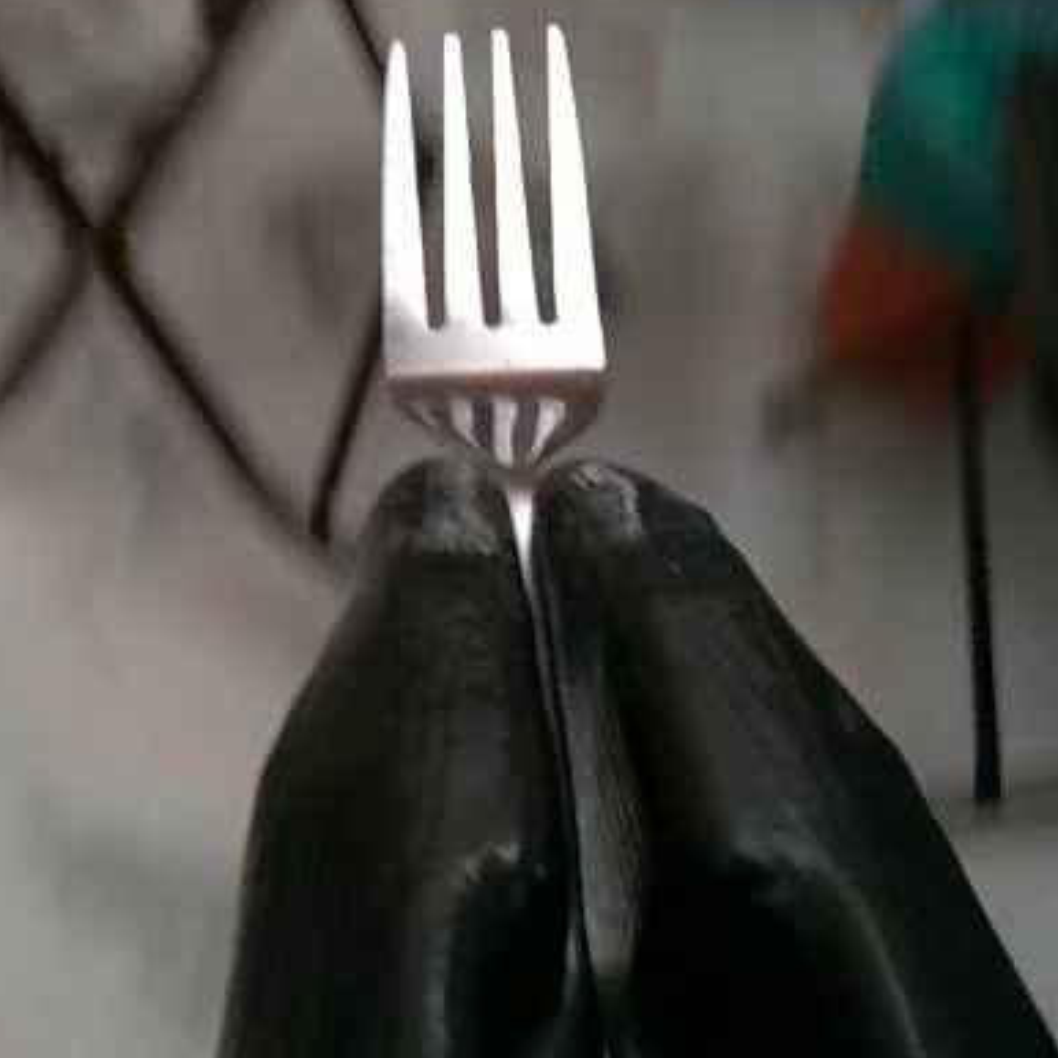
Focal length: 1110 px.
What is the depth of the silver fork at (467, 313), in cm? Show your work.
Physical span: about 2.3 cm
Edges: (384, 323), (596, 298)
Span in pixels = sqrt((596 - 384)^2 + (323 - 298)^2) = 213 px
Depth = focal length * physical span / span in pixels = 1110 * 2.3 / 213 = 12.0 cm
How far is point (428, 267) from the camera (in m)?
0.128
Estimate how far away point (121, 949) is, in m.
0.699
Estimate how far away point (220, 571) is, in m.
0.853
